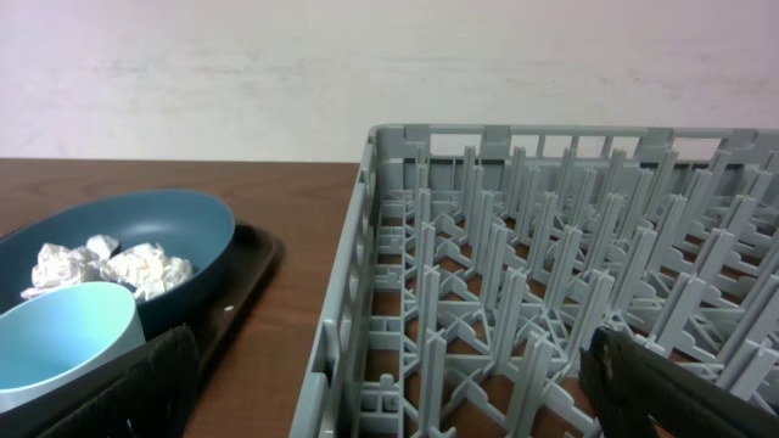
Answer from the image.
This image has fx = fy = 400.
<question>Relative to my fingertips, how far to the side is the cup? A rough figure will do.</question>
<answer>Just about 192 millimetres to the left.</answer>
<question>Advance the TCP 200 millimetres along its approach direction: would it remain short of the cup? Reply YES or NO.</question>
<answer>NO</answer>
